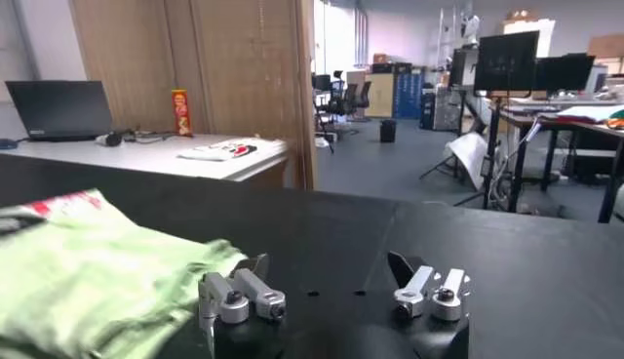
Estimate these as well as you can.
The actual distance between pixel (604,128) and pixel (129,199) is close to 70 in.
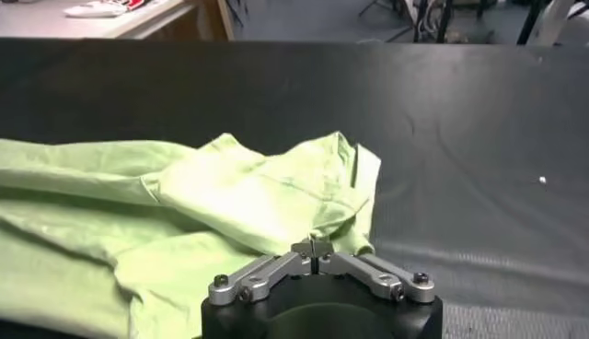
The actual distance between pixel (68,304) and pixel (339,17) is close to 133 in.
